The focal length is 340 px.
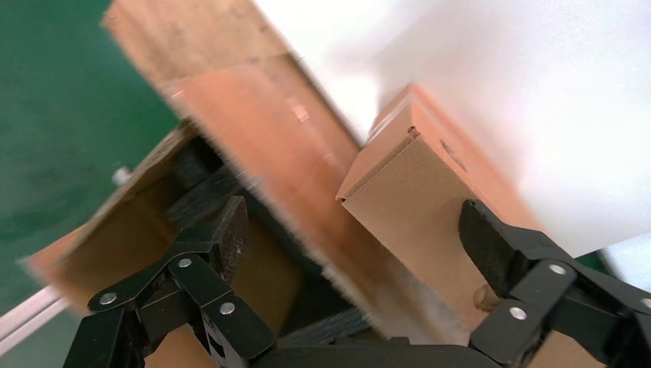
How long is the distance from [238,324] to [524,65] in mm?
364

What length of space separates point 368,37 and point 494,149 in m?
0.185

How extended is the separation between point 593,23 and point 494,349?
0.362m

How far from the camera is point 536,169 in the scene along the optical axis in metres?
0.377

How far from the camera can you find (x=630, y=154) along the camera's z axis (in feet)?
1.163

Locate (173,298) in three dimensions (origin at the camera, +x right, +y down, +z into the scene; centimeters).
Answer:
(-4.5, 3.3, 9.9)

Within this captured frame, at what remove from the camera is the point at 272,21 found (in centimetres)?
33.6

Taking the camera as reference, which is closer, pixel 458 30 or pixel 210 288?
pixel 210 288

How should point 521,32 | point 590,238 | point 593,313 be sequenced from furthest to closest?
point 590,238, point 521,32, point 593,313

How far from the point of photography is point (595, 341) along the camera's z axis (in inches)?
3.74

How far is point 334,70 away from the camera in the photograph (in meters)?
0.355

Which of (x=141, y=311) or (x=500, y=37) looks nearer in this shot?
(x=141, y=311)

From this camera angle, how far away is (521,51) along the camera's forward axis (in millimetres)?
323

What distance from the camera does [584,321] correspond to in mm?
95

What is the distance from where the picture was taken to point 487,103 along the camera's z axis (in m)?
0.350

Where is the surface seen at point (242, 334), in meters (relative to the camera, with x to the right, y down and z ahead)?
(-0.020, 0.034, 0.078)

